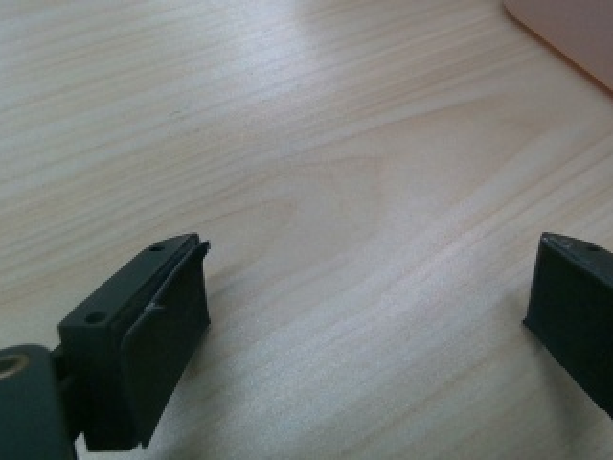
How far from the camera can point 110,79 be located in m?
0.15

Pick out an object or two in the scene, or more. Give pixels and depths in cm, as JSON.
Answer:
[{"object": "tabletop", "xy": [305, 144], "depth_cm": 13.1}]

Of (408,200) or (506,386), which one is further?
(408,200)

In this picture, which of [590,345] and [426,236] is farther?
[426,236]

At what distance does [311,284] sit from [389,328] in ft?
0.07

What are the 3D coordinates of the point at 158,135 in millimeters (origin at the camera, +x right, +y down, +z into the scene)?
(-47, -30, 135)

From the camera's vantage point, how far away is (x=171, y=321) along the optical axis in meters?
0.08

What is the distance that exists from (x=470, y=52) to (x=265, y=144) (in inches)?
3.31

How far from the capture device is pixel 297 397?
0.10 m

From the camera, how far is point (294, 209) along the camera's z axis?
0.12 meters

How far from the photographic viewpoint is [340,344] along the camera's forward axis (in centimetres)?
10.1

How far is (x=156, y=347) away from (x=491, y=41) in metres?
0.15

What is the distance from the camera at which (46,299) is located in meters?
0.11

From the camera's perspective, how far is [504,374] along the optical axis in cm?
9.6

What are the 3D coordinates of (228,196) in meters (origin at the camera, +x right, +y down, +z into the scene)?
(-0.022, -0.010, 0.123)

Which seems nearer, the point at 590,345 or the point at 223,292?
the point at 590,345

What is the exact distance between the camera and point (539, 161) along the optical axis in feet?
0.41

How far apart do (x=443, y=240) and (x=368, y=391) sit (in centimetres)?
4.5
